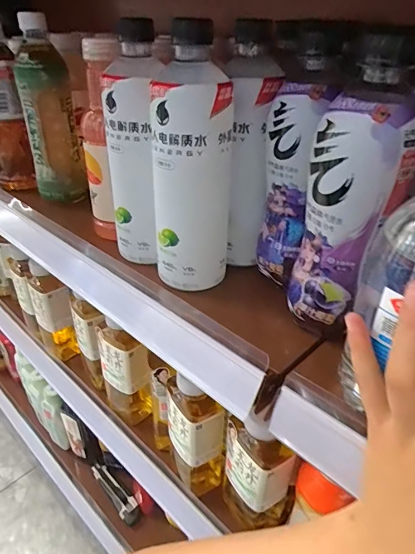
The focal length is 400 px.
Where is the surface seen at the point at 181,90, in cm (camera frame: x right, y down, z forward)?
(-1.8, -13.1, 28.2)

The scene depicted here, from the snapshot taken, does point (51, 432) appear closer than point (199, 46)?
No

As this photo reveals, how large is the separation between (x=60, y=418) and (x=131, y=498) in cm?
22.8

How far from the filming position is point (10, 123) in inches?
22.76

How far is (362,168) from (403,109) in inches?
1.42

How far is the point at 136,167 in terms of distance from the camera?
0.36 metres

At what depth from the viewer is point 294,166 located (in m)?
0.31

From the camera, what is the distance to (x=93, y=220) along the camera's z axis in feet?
1.59

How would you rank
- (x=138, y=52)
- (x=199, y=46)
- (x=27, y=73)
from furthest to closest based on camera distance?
(x=27, y=73)
(x=138, y=52)
(x=199, y=46)

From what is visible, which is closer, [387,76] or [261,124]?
[387,76]

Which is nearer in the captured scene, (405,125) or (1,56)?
(405,125)

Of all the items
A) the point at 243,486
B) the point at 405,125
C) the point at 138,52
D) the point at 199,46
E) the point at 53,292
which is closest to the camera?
the point at 405,125

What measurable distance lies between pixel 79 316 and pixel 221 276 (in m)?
0.31

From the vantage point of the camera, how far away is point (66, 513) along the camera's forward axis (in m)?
1.02

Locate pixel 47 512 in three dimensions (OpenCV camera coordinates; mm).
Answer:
(-410, 605, 1012)

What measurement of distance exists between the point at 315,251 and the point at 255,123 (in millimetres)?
127

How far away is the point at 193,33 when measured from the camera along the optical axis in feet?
0.92

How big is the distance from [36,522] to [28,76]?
1027mm

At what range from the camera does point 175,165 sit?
0.31 meters

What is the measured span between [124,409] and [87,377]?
113mm

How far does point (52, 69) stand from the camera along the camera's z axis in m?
0.51

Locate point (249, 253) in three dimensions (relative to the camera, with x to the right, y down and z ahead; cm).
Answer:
(4.4, -2.4, 41.1)

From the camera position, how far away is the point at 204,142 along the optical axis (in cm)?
30.1
